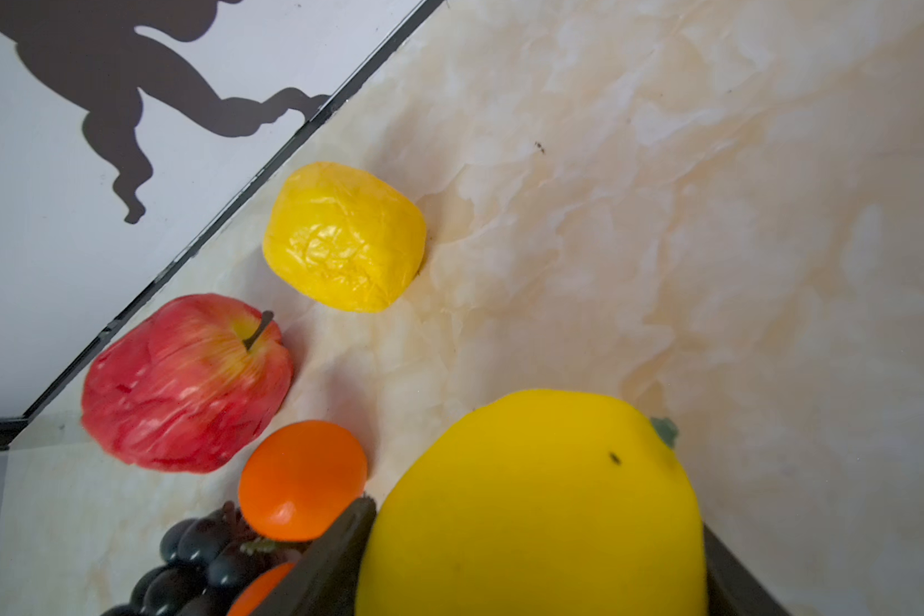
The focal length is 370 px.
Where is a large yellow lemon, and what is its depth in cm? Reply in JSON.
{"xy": [537, 534], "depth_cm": 5.9}
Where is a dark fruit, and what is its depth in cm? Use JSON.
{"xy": [175, 587], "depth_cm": 15.5}
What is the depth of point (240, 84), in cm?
23.3
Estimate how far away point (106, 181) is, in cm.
26.0
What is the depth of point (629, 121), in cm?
12.5
